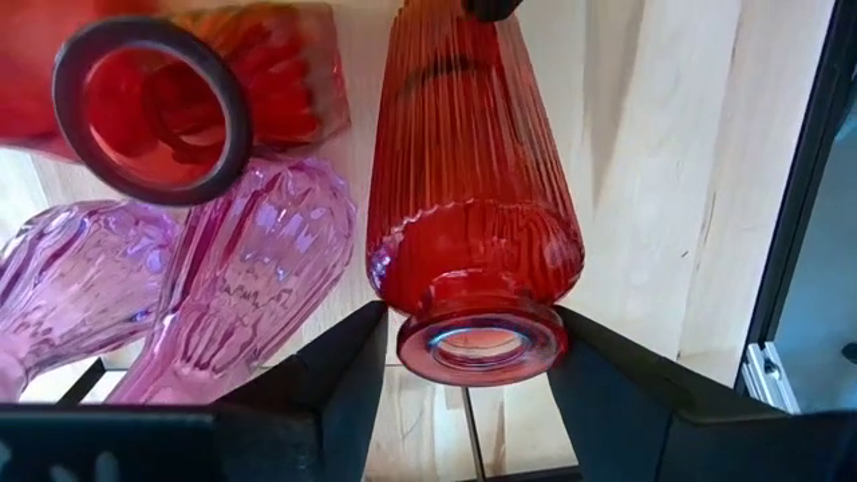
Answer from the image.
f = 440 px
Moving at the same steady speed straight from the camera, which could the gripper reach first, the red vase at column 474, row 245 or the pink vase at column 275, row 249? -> the red vase
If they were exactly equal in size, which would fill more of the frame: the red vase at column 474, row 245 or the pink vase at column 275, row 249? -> the red vase
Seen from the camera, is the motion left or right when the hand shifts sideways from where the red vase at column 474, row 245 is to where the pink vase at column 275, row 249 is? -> left
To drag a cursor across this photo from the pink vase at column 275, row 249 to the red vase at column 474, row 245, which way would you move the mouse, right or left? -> right
